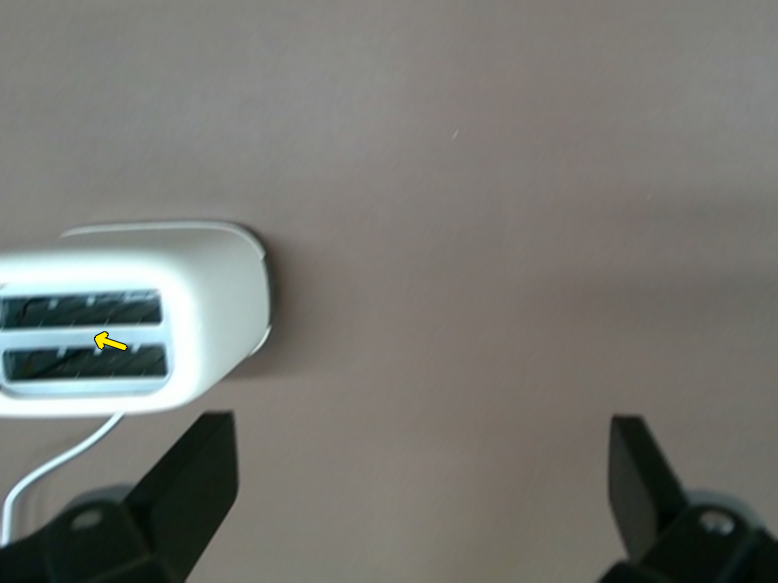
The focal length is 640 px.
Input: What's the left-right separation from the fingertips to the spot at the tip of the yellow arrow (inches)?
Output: left: 11.0
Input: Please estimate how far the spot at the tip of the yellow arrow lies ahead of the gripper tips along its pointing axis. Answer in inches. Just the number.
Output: 13.1
